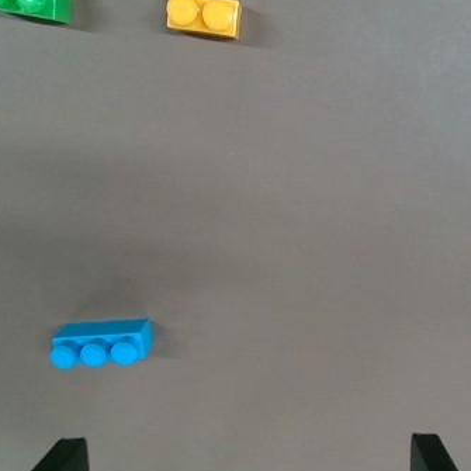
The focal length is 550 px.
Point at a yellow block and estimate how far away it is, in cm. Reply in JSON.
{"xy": [215, 16], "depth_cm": 48.3}
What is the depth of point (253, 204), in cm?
57.8
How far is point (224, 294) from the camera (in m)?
0.606
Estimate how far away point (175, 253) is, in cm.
59.2
